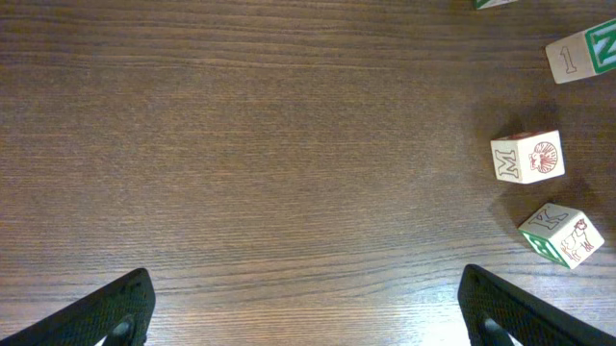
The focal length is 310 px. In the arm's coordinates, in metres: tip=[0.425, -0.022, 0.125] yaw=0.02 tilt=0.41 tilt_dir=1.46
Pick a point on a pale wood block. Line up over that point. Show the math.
Pale wood block: at (559, 231)
Spot straight below the gripper: (297, 209)
Gap right in the image: about 0.178 m
Gap up in the image: about -0.010 m
Image right, in the arm's axes = (cos(yaw), sin(yaw)) = (cos(0.02), sin(0.02)) = (1.000, 0.020)
Image up, in the arm's axes = (-sin(yaw), cos(yaw)) = (-0.020, 1.000)
Move = gap right * image right + gap up * image up = 0.178 * (1.000, 0.020) + (-0.010) * (-0.020, 1.000) = (0.178, -0.006) m
Target = tip + move = (0.425, -0.022) + (0.178, -0.006) = (0.603, -0.028) m
Distance to move = sqrt(0.178^2 + (-0.006)^2) = 0.178 m
Lined up already (within 0.02 m)? 0.178 >= 0.02, so no
